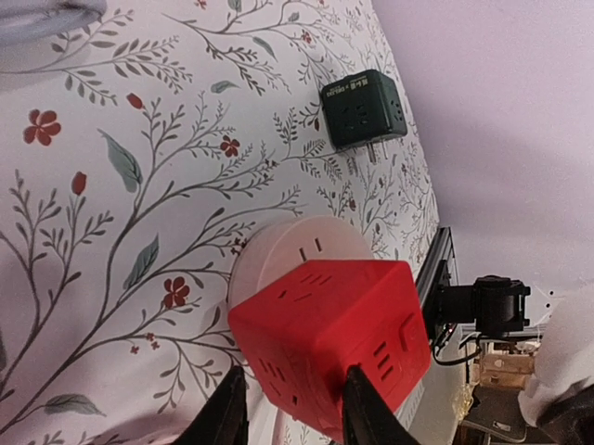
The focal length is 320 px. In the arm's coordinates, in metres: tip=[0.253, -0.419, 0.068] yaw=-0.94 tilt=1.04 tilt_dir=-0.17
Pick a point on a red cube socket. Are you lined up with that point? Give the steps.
Red cube socket: pixel (335, 315)
Going straight down, the gripper lands at: (294, 381)
Error right in the image: about 0.008 m
Error up in the image: about 0.023 m
Image right, in the arm's axes = (cos(yaw), sin(yaw)) = (cos(-0.94), sin(-0.94)) = (0.590, -0.808)
Image up, in the arm's axes = (-sin(yaw), cos(yaw)) = (0.808, 0.590)
Move = error right * image right + error up * image up = 0.008 * (0.590, -0.808) + 0.023 * (0.808, 0.590) = (0.023, 0.007) m
Goal = tip + move = (0.253, -0.419) + (0.023, 0.007) = (0.276, -0.412) m
Length of the move = sqrt(0.023^2 + 0.007^2) = 0.024 m
Lined up (within 0.02 m)? 0.024 >= 0.02, so no
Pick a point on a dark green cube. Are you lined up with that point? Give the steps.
Dark green cube: pixel (364, 113)
Going straight down, the gripper lands at: (294, 381)
Error right in the image: about 0.130 m
Error up in the image: about 0.168 m
Image right, in the arm's axes = (cos(yaw), sin(yaw)) = (cos(-0.94), sin(-0.94)) = (0.590, -0.808)
Image up, in the arm's axes = (-sin(yaw), cos(yaw)) = (0.808, 0.590)
Move = error right * image right + error up * image up = 0.130 * (0.590, -0.808) + 0.168 * (0.808, 0.590) = (0.212, -0.006) m
Goal = tip + move = (0.253, -0.419) + (0.212, -0.006) = (0.465, -0.425) m
Length of the move = sqrt(0.212^2 + (-0.006)^2) = 0.212 m
Lined up (within 0.02 m)? 0.212 >= 0.02, so no
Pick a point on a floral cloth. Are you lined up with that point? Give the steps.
Floral cloth: pixel (163, 133)
Going straight down, the gripper lands at: (294, 381)
Error right in the image: about -0.018 m
Error up in the image: about 0.103 m
Image right, in the arm's axes = (cos(yaw), sin(yaw)) = (cos(-0.94), sin(-0.94)) = (0.590, -0.808)
Image up, in the arm's axes = (-sin(yaw), cos(yaw)) = (0.808, 0.590)
Move = error right * image right + error up * image up = -0.018 * (0.590, -0.808) + 0.103 * (0.808, 0.590) = (0.073, 0.075) m
Goal = tip + move = (0.253, -0.419) + (0.073, 0.075) = (0.326, -0.344) m
Length of the move = sqrt(0.073^2 + 0.075^2) = 0.105 m
Lined up (within 0.02 m)? 0.105 >= 0.02, so no
